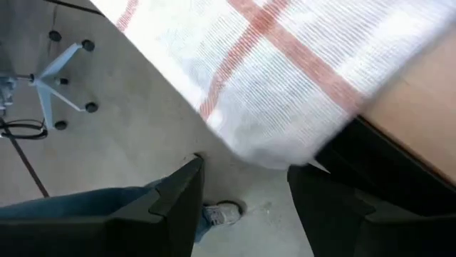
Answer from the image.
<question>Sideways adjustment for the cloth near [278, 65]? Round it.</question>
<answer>1 centimeter right</answer>
